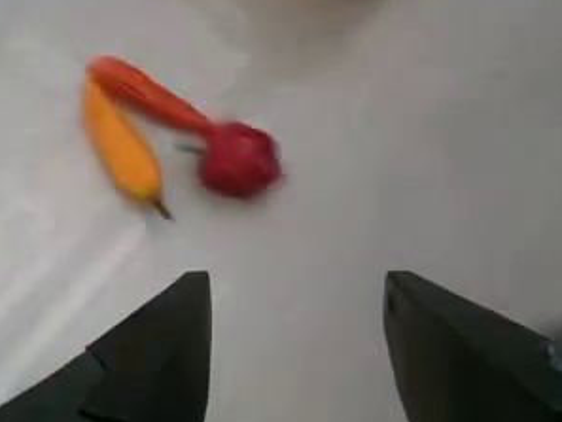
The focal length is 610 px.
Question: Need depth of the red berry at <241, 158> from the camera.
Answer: 24.2 cm

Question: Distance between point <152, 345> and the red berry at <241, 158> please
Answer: 17.0 cm

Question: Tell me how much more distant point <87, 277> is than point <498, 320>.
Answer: 14.2 cm

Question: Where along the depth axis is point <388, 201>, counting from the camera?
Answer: 28.3 cm

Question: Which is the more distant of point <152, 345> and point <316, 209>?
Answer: point <316, 209>

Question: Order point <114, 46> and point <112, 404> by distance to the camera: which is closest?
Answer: point <112, 404>

